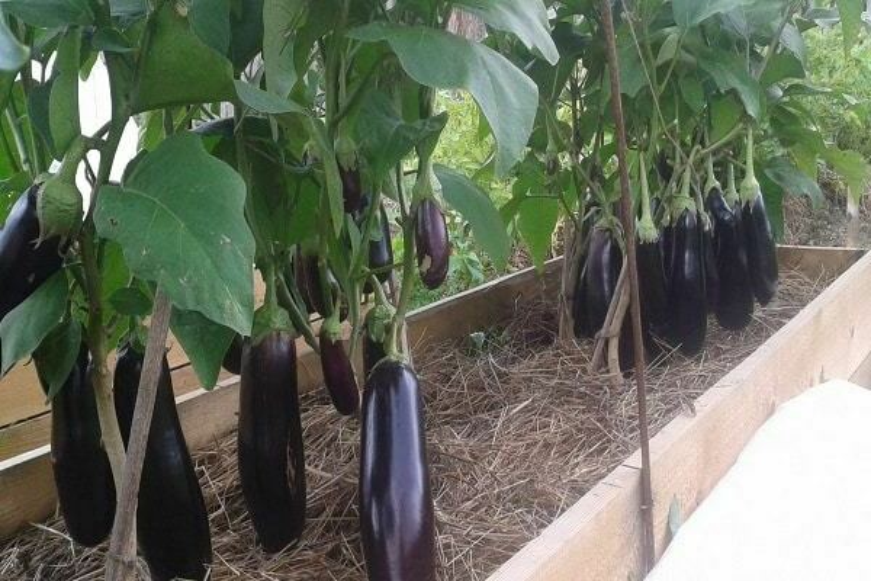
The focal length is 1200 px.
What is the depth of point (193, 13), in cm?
101.2
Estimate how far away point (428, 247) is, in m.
1.229
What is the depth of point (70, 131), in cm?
97.1
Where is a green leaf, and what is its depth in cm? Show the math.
Position in the image: (186, 230)
Opposite edges: (142, 159), (247, 333)
Apparent size = sqrt((247 - 142)^2 + (333 - 159)^2) = 203 px
Actual size: about 15.7 cm
Distance = focal length * actual size / apparent size = 1200 * 15.7 / 203 = 92.8 cm
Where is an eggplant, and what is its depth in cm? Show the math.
Position in the image: (164, 480)
Opposite edges: (129, 346), (187, 578)
Apparent size = sqrt((187 - 129)^2 + (578 - 346)^2) = 239 px
Actual size: about 23.6 cm
Distance = focal length * actual size / apparent size = 1200 * 23.6 / 239 = 118.5 cm
